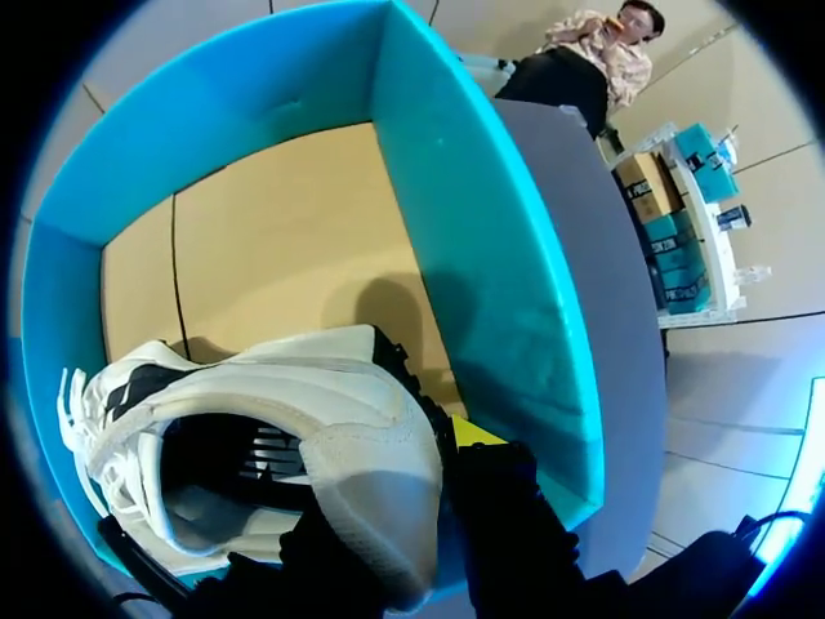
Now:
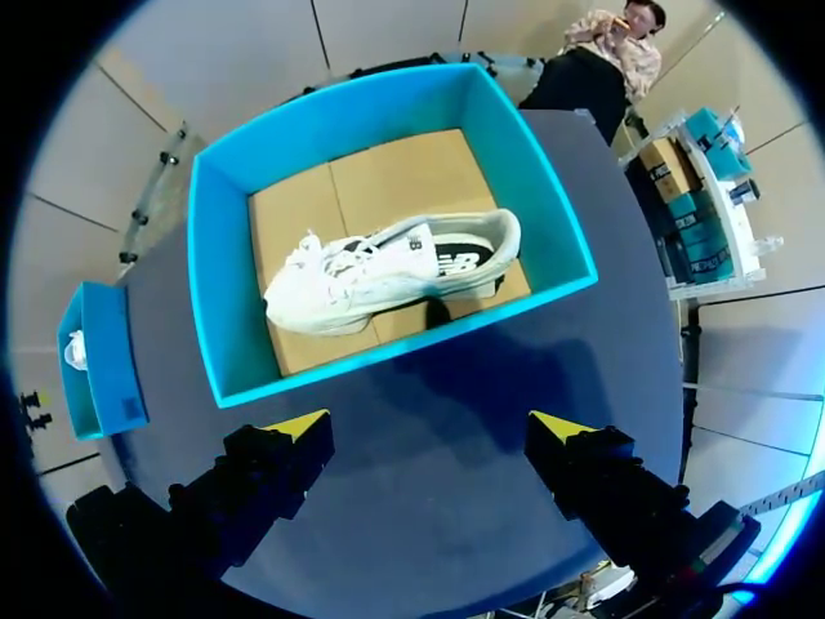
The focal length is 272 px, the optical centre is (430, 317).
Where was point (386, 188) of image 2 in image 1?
[233, 238]
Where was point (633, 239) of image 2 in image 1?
[633, 297]
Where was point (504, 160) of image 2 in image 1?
[431, 177]
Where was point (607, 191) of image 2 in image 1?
[604, 225]
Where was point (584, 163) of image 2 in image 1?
[573, 180]
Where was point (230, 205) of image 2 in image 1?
[71, 276]
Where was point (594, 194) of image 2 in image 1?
[587, 230]
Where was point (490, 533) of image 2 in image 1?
out of view
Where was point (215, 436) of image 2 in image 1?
out of view
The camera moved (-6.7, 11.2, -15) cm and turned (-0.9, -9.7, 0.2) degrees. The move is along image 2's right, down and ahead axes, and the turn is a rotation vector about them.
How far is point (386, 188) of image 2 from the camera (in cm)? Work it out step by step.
In image 1: (233, 238)
Lens distortion: too large to triangulate
Estimated depth ≈ 34.3 cm
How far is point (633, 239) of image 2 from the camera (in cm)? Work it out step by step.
In image 1: (633, 297)
Lens distortion: too large to triangulate
Estimated depth ≈ 37.6 cm
